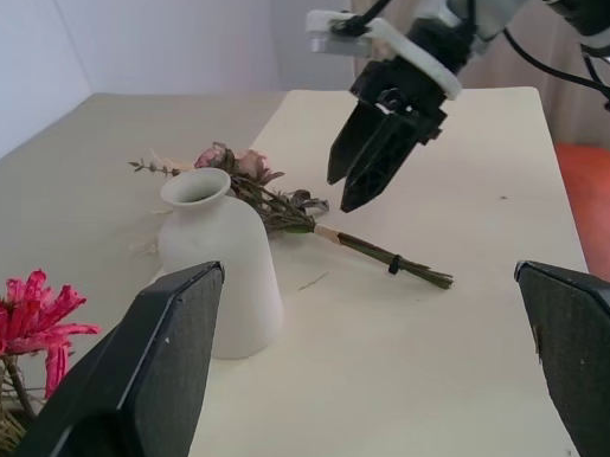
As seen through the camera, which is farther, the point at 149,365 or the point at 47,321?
the point at 47,321

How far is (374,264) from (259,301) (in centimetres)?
12.9

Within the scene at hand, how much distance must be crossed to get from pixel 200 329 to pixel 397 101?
0.30 metres

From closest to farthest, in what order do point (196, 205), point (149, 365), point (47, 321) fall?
point (149, 365) → point (47, 321) → point (196, 205)

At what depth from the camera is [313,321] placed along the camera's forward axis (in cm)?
38.7

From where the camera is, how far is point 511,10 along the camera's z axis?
322mm

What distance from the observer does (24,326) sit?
147 millimetres

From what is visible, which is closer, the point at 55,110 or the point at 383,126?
the point at 383,126

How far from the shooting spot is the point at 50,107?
2.769 feet

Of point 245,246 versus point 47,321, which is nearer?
point 47,321

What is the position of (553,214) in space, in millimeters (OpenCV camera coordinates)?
(249, -14, 454)

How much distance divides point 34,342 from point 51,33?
867 millimetres

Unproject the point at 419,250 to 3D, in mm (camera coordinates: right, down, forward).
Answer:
(109, 21, 436)

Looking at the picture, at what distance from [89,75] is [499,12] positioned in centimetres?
82.5

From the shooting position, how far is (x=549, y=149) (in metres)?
0.56

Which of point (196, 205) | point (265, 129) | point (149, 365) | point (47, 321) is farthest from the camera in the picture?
point (265, 129)

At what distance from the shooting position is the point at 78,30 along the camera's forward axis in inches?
35.22

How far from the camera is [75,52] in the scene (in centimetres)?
88.8

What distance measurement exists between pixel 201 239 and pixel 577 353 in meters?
0.25

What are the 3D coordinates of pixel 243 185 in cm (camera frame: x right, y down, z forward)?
(-6.0, -4.3, 46.7)

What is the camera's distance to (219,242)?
12.09 inches

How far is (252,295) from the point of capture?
0.34 m

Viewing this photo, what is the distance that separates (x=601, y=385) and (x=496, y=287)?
1.107 ft
